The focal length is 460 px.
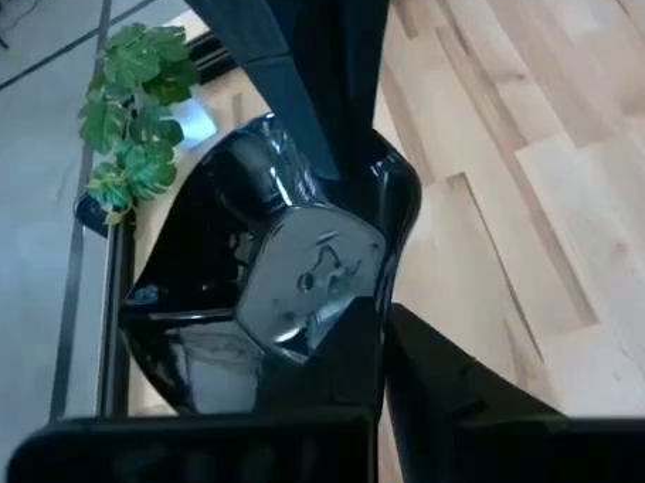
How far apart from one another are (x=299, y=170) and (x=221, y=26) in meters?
0.042

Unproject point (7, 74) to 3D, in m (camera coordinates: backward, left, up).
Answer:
(-3.022, 2.030, 1.081)

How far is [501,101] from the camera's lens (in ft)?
1.328

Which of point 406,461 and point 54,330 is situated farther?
point 54,330

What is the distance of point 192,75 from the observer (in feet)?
1.533

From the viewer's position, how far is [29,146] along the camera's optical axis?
2519 millimetres

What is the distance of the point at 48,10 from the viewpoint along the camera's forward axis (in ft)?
10.500

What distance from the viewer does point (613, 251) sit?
0.314 meters

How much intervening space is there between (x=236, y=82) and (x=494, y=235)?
383 mm

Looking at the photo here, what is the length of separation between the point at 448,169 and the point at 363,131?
302mm

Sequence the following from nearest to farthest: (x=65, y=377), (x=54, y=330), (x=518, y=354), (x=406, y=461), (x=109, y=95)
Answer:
(x=406, y=461), (x=518, y=354), (x=109, y=95), (x=65, y=377), (x=54, y=330)

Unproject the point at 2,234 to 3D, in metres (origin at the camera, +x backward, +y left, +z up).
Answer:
(-2.272, 1.550, 0.035)

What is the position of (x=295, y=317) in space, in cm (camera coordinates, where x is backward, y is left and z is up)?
(-13.5, 0.8, -2.2)

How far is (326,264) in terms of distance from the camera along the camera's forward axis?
13.0 cm

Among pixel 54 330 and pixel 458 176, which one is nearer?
pixel 458 176

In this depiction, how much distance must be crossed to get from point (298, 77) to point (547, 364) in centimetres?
28.2

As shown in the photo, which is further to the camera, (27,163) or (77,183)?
(27,163)

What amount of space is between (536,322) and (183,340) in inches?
10.26

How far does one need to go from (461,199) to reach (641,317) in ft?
0.511

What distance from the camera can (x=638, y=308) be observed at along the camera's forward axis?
0.292 metres

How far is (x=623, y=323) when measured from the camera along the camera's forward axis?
0.293 metres

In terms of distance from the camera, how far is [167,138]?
0.485 metres

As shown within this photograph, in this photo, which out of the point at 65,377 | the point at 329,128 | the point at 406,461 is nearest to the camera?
the point at 406,461
